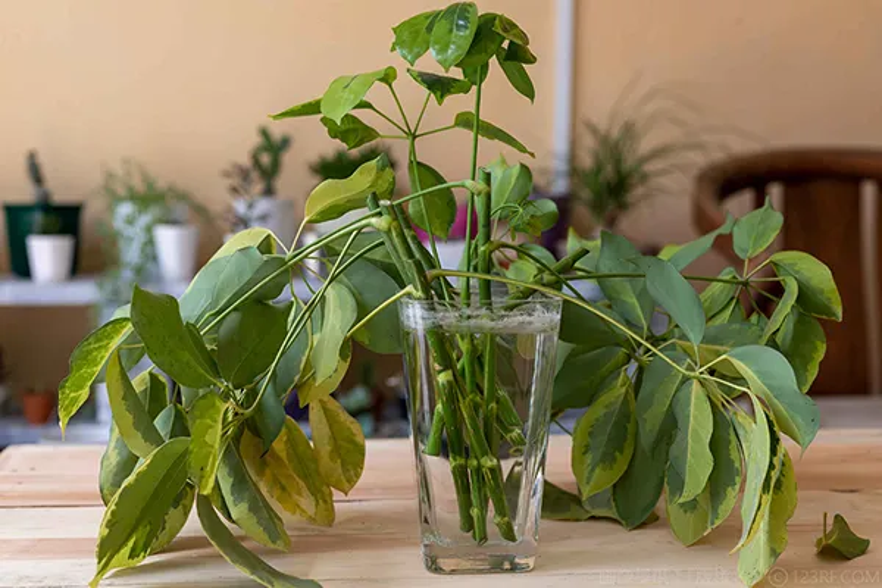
Prompt: Check which of the clear drinking glass at column 478, row 428 and the potted plant at column 262, row 188 is farther from the camera.
Response: the potted plant

Prompt: Next: overall length of the potted plant at column 262, row 188. A rough figure will do.
Response: about 152 millimeters

Prompt: Pick the nearer of the green leaf at column 771, row 528 and the white flower pot at column 269, row 215.
Response: the green leaf

Prompt: More than 200 millimeters wide: is that true of the potted plant at column 262, row 188?
Response: no

Prompt: The drooping leaf at column 604, row 437: how wide? A rough figure will do.
Response: about 35 millimeters

Prompt: How long do you think the drooping leaf at column 604, row 437 is? A rough figure will do.
Response: about 78 millimeters

Prompt: larger object among the clear drinking glass at column 478, row 428 and the white flower pot at column 269, row 215?
Response: the clear drinking glass

